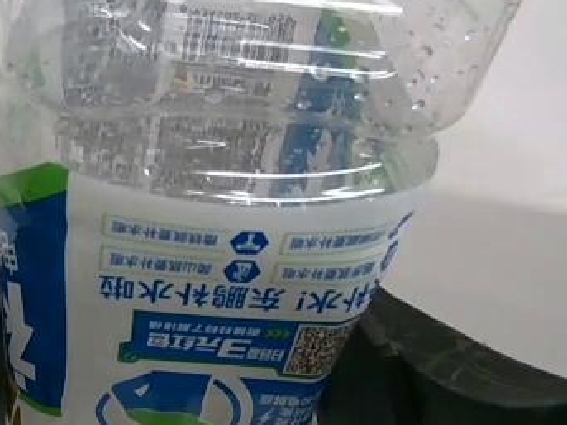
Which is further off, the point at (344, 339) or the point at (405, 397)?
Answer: point at (344, 339)
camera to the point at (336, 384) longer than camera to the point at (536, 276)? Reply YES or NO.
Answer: NO
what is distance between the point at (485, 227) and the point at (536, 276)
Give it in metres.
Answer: 0.09
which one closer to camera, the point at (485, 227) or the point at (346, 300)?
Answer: point at (346, 300)
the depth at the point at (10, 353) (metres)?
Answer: 0.10
